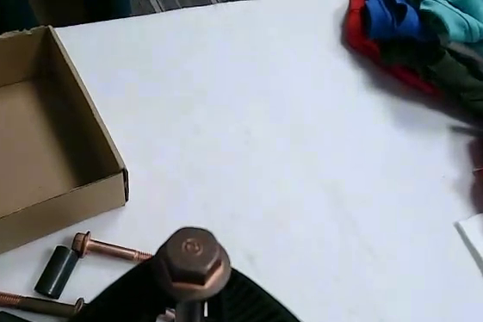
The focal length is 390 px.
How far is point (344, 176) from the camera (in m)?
0.374
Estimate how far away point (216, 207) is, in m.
0.334
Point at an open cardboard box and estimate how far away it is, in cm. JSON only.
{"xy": [35, 215], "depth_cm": 26.5}
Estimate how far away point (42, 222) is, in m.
0.276
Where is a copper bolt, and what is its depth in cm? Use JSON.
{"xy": [192, 258], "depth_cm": 10.7}
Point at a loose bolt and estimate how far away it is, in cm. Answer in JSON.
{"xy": [109, 248], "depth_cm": 29.4}
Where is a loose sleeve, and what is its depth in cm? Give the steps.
Position in the image: (57, 271)
Edges: (45, 295), (69, 248)
Size in the image = √((69 - 45)² + (295 - 248)²) = 53 px
True size ≈ 3.6 cm
Distance = focal length · true size / size in the image = 390 · 3.6 / 53 = 26.5 cm
